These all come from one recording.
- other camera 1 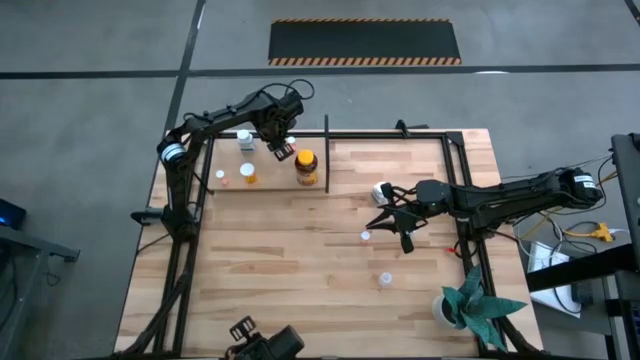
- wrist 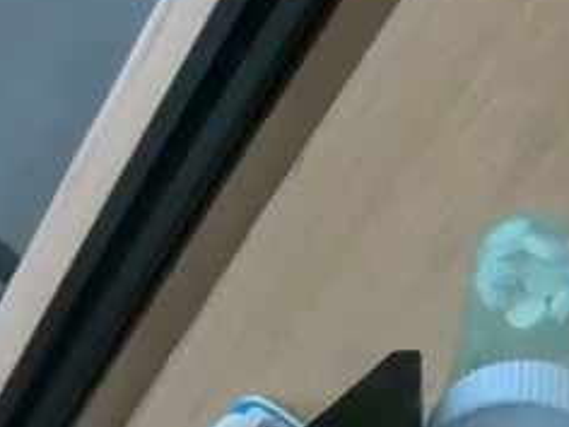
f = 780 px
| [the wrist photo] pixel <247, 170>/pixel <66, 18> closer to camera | pixel <247, 170> |
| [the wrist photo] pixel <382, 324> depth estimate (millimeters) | 168 |
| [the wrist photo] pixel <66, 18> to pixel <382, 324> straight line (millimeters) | 1060 |
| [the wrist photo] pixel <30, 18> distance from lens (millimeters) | 1167 |
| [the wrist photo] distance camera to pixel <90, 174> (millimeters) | 235 |
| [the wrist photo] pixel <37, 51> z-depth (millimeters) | 1177 |
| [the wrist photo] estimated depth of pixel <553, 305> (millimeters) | 113 |
